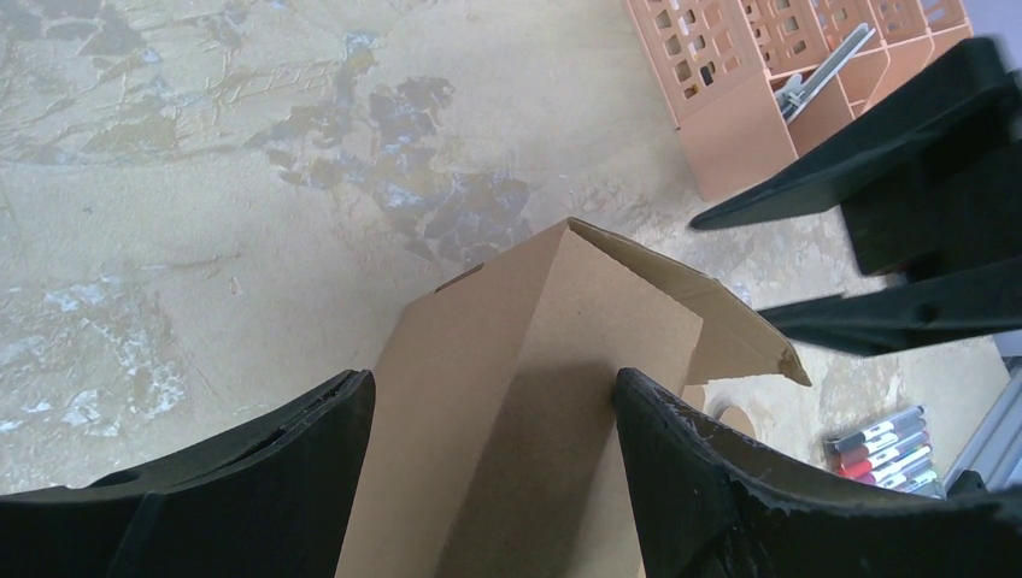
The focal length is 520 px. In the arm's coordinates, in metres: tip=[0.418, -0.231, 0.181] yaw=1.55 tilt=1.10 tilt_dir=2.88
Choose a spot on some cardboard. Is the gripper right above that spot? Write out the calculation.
Cardboard: at (491, 499)
Spot straight below the gripper: (491, 381)
Offset right in the image ≈ -0.005 m
Offset up in the image ≈ -0.029 m
Image right, in the arm's axes = (cos(yaw), sin(yaw)) = (cos(1.55), sin(1.55)) = (0.021, 1.000)
Image up, in the arm's axes = (-sin(yaw), cos(yaw)) = (-1.000, 0.021)
Move = offset right × image right + offset up × image up = -0.005 × (0.021, 1.000) + (-0.029) × (-1.000, 0.021) = (0.029, -0.006) m
Goal = tip + move = (0.418, -0.231) + (0.029, -0.006) = (0.447, -0.237) m
Distance to move = √(0.029² + (-0.006)²) = 0.030 m
Lined up (within 0.02 m)? 0.030 ≥ 0.02, so no
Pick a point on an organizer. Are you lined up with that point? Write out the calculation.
Organizer: at (729, 47)
Spot straight below the gripper: (491, 381)
Offset right in the image ≈ 0.213 m
Offset up in the image ≈ 0.240 m
Image right, in the arm's axes = (cos(yaw), sin(yaw)) = (cos(1.55), sin(1.55)) = (0.021, 1.000)
Image up, in the arm's axes = (-sin(yaw), cos(yaw)) = (-1.000, 0.021)
Move = offset right × image right + offset up × image up = 0.213 × (0.021, 1.000) + 0.240 × (-1.000, 0.021) = (-0.236, 0.218) m
Goal = tip + move = (0.418, -0.231) + (-0.236, 0.218) = (0.182, -0.013) m
Distance to move = √((-0.236)² + 0.218²) = 0.321 m
Lined up (within 0.02 m)? 0.321 ≥ 0.02, so no
